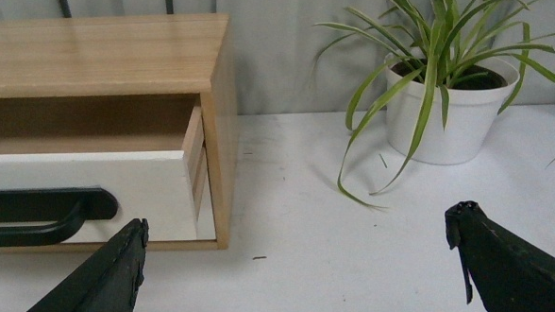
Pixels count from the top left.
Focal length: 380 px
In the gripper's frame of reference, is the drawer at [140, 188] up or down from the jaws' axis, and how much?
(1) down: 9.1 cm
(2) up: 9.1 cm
(1)
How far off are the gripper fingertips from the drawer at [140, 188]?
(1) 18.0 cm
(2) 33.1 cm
(1)
